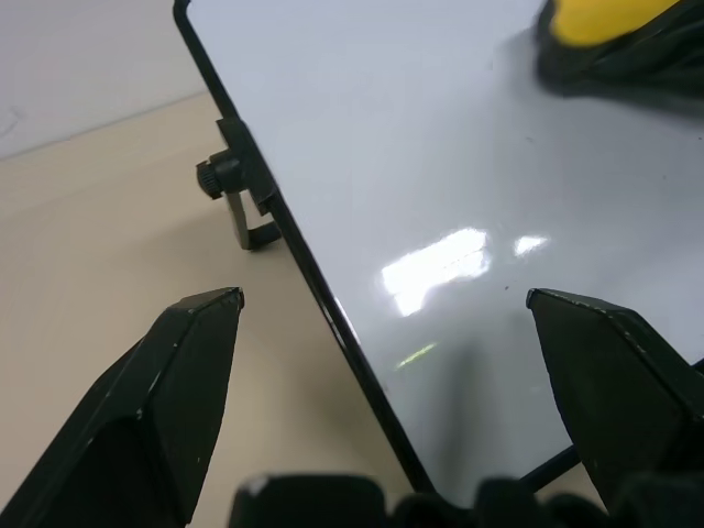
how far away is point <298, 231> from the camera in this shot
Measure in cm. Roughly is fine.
13
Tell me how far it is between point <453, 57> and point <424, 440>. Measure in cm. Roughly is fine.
13
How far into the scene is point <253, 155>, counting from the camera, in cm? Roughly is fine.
14
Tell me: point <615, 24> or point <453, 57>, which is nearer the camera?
point <615, 24>
